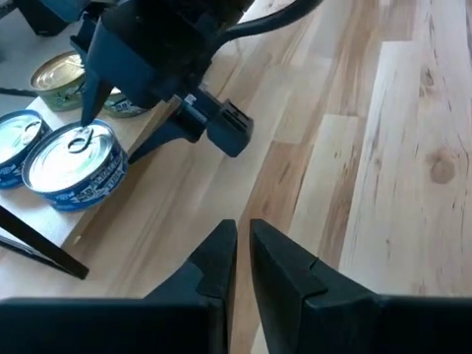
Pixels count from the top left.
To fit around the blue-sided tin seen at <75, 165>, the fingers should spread 8 centimeters.
